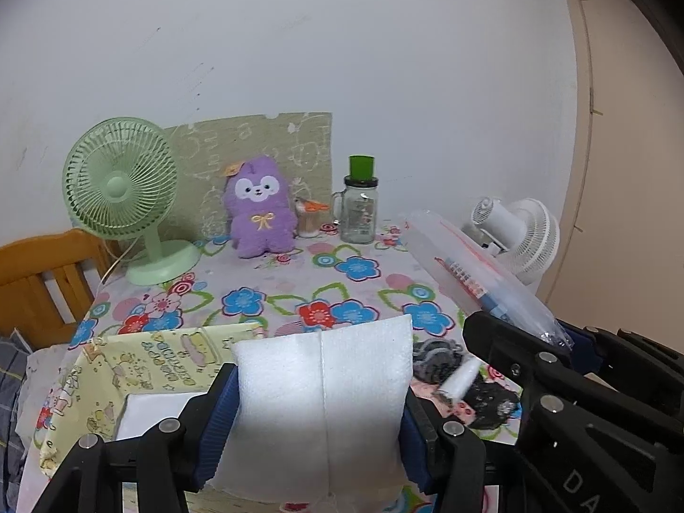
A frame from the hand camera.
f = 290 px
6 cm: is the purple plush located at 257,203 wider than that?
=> Yes.
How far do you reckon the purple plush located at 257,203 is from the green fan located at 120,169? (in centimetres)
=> I'd say 28 cm.
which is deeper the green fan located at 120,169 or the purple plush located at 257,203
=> The purple plush, by depth.
